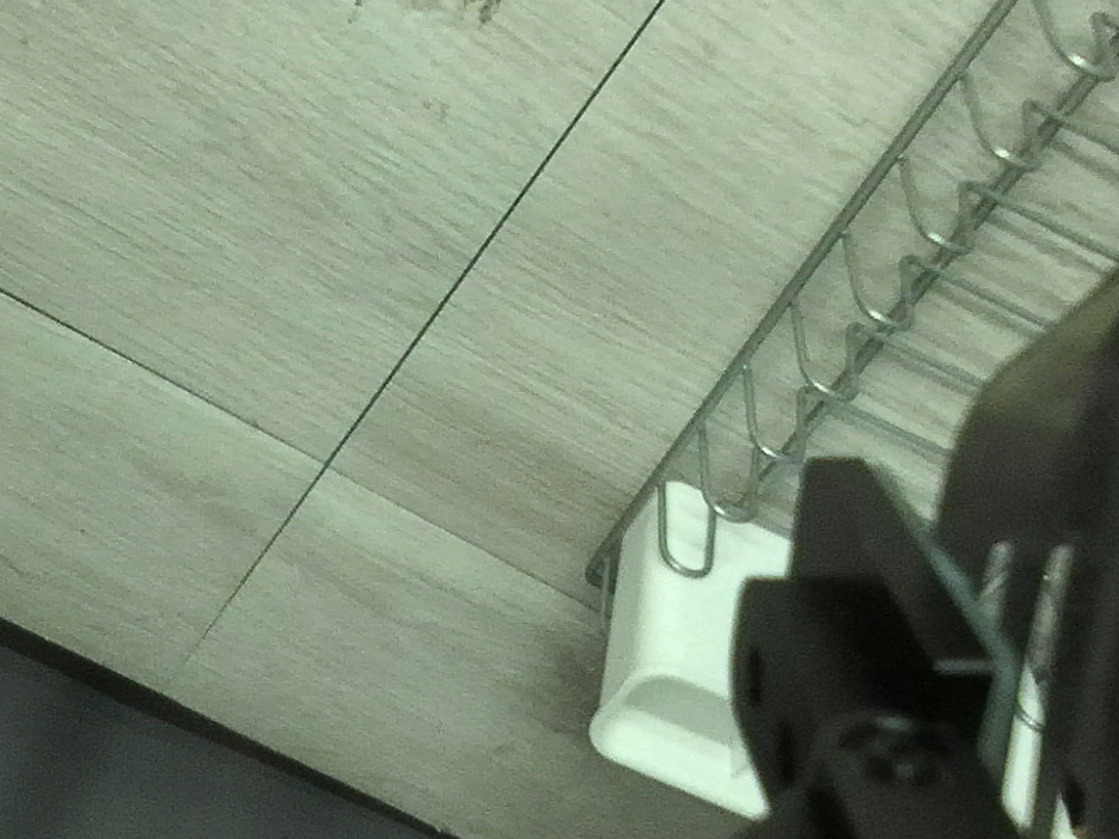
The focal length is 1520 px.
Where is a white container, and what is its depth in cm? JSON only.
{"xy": [667, 721], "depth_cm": 45.9}
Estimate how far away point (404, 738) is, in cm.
64.9
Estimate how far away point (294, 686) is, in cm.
63.7
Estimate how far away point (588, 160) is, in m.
0.45
